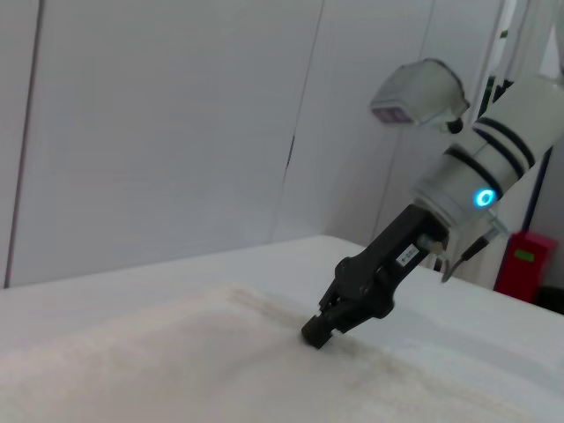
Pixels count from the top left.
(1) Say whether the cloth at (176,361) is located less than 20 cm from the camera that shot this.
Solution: Nope
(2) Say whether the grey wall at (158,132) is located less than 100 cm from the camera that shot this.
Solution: Yep
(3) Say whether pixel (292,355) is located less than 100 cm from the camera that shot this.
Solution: Yep
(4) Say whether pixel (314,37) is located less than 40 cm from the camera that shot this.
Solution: Nope
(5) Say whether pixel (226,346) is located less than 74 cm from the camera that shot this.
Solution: Yep
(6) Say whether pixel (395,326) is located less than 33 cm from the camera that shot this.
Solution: Nope
